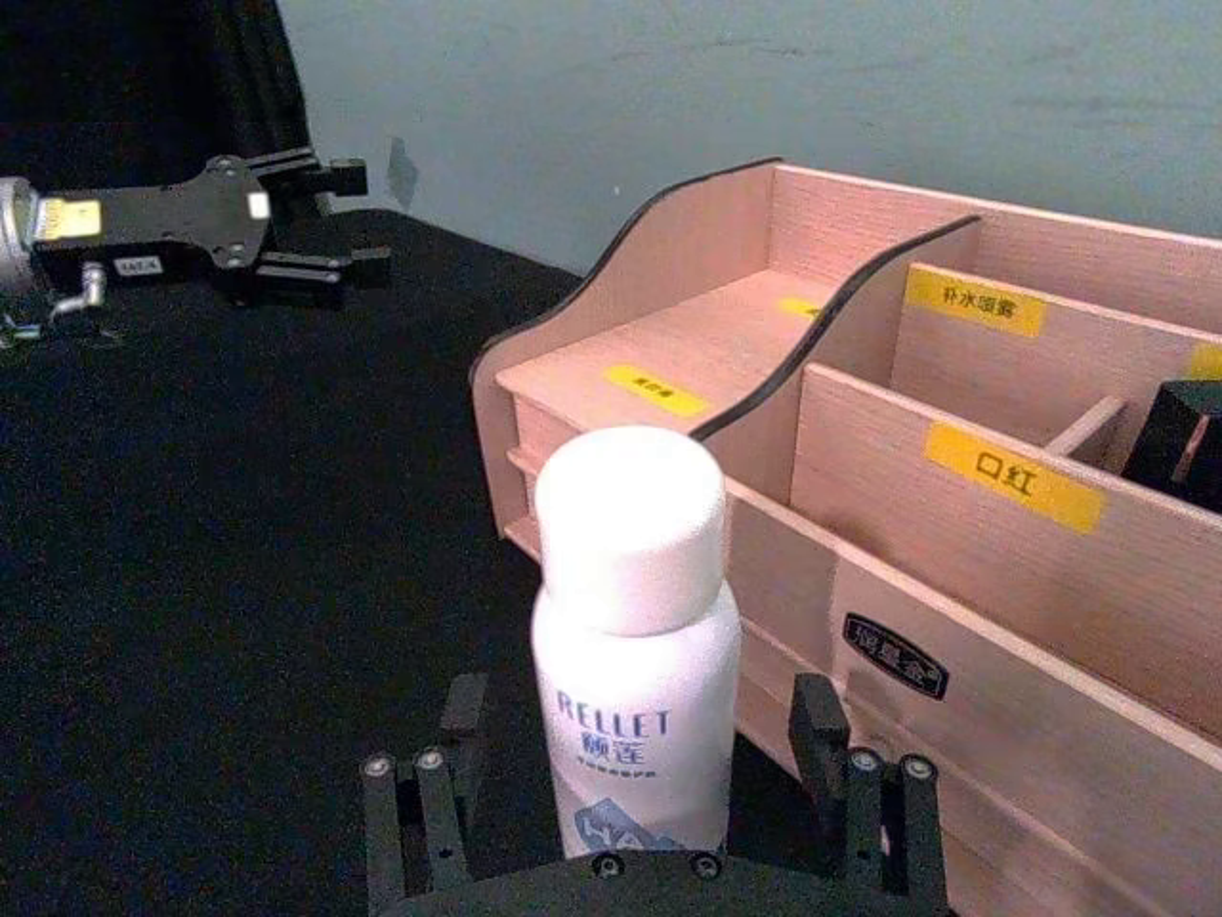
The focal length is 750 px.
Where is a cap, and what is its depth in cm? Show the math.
Location: (631, 505)
Edges: (631, 426), (631, 635)
Size in pixels = 635 - 426 = 209 px
Actual size ≈ 4.1 cm
Distance from the camera = focal length × actual size / size in pixels = 750 × 4.1 / 209 = 14.7 cm
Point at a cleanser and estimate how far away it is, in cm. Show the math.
Location: (634, 633)
Edges: (531, 651), (739, 651)
Size in pixels = 739 - 531 = 208 px
Actual size ≈ 4.2 cm
Distance from the camera = focal length × actual size / size in pixels = 750 × 4.2 / 208 = 15.1 cm
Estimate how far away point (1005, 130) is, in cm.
35.8
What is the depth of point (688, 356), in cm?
31.8
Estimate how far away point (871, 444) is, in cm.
24.8
